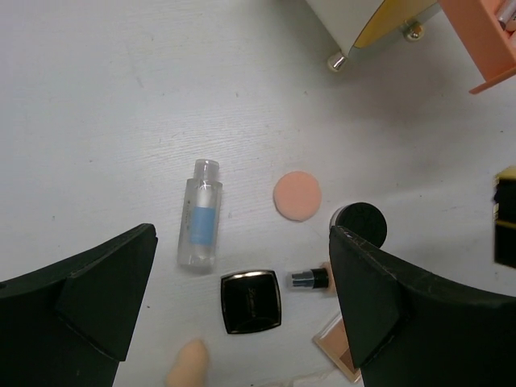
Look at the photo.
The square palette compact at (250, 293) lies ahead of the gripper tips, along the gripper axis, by 5.8 cm.
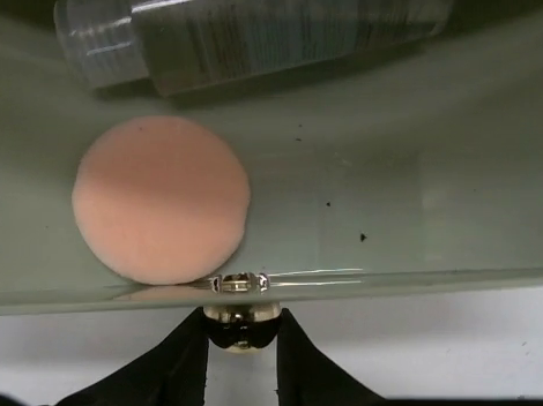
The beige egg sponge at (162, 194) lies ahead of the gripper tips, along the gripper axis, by 3.9 cm.
